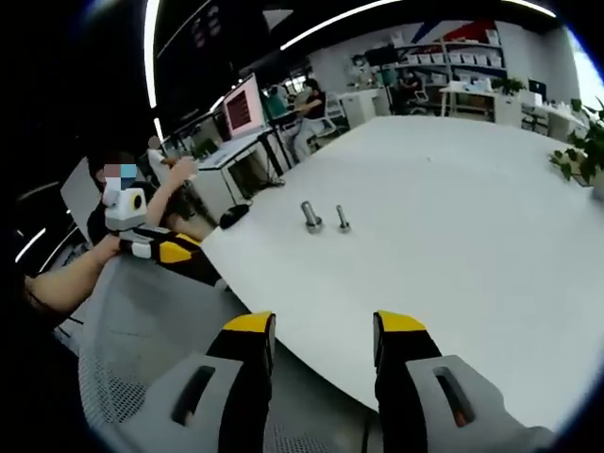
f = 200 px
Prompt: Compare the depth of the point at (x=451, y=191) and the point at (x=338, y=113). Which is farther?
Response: the point at (x=338, y=113)

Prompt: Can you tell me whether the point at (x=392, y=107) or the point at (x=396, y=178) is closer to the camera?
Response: the point at (x=396, y=178)

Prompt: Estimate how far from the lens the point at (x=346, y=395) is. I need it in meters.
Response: ~0.173 meters

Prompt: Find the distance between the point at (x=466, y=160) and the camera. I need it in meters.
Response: ~0.444 meters

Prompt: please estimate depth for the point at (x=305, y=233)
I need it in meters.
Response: ~0.429 meters

